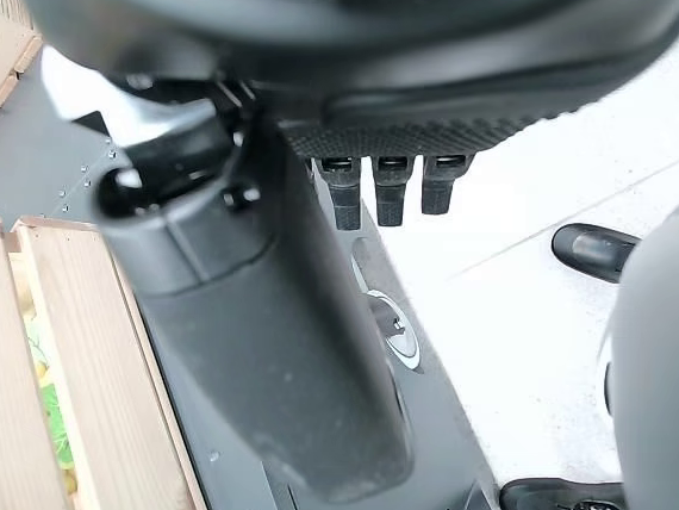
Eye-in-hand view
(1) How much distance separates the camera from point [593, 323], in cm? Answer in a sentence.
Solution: Point [593, 323] has a depth from the camera of 58.3 cm.
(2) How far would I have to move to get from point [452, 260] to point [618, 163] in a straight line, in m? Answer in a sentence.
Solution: The real-world distance between point [452, 260] and point [618, 163] is approximately 0.285 m.
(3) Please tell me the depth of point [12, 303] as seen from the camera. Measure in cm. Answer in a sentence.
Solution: The depth of point [12, 303] is 30.2 cm.
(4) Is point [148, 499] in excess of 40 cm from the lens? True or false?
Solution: false
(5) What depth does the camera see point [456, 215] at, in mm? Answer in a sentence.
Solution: The distance from the camera to point [456, 215] is 601 mm.
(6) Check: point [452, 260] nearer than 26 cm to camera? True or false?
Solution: false
